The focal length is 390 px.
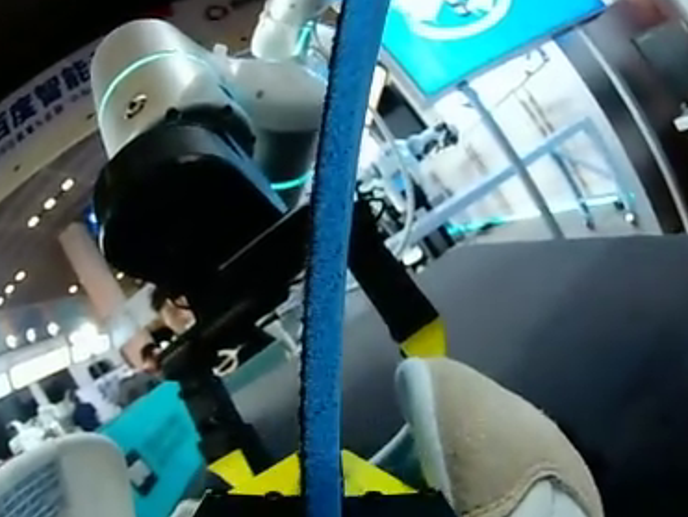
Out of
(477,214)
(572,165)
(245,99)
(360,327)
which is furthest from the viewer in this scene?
(477,214)

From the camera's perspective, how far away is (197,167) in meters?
0.136

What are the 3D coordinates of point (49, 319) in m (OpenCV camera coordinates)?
(-4.683, 0.837, 4.910)

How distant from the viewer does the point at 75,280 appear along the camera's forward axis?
5.378m

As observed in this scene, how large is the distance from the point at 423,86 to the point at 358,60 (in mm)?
1455

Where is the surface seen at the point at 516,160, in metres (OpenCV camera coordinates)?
(0.667, -0.394, 1.392)

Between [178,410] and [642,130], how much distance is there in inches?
77.81

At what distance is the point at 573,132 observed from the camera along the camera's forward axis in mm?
2039

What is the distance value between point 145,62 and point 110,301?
6.214m

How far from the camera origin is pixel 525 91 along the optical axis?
10.348 feet

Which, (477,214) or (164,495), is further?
(477,214)

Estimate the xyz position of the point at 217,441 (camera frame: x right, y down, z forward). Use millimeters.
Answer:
(-58, 84, 161)

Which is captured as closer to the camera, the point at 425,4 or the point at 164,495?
the point at 164,495

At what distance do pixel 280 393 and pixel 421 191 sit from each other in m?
2.773

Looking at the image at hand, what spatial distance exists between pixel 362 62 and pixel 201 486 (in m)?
0.536

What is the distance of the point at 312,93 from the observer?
318mm

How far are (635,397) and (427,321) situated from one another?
0.142 metres

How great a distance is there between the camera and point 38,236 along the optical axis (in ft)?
16.828

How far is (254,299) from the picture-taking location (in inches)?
7.23

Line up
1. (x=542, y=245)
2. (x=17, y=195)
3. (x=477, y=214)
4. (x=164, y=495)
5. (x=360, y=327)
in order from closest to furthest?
(x=164, y=495) < (x=542, y=245) < (x=360, y=327) < (x=477, y=214) < (x=17, y=195)

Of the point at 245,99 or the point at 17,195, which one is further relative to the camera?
the point at 17,195

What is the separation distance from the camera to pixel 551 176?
3.004m

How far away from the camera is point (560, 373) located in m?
0.240
